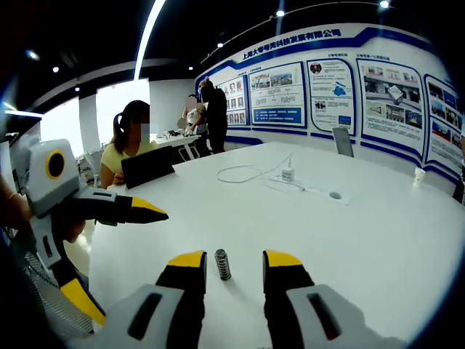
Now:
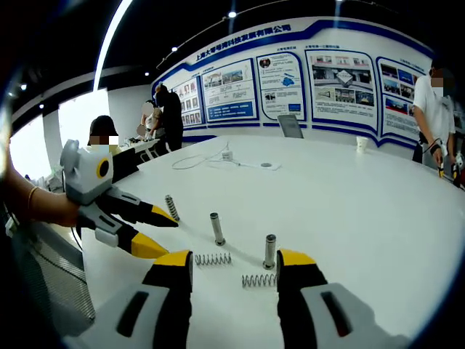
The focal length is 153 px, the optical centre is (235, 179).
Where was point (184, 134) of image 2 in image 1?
[227, 134]
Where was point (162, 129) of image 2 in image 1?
[204, 125]
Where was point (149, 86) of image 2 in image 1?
[192, 80]
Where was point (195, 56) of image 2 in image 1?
[241, 54]
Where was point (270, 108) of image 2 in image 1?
[319, 118]
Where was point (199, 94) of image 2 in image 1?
[245, 94]
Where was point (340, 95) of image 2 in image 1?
[391, 113]
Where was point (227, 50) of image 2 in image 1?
[275, 51]
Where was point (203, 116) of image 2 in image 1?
[248, 117]
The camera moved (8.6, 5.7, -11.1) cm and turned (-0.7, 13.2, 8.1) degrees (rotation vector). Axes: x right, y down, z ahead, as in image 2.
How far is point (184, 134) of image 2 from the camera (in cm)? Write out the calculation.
Match in image 1: (227, 134)
Lens distortion: small
Without the rotation = (227, 134) rotated by (0.7, -13.2, -8.1) degrees = (184, 134)
Parallax in x = 184 − 184 = 0 px, too small to triangulate
Depth ≈ 361.4 cm
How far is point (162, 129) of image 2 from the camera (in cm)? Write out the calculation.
Match in image 1: (204, 125)
Lens distortion: too large to triangulate
Depth ≈ 238.3 cm
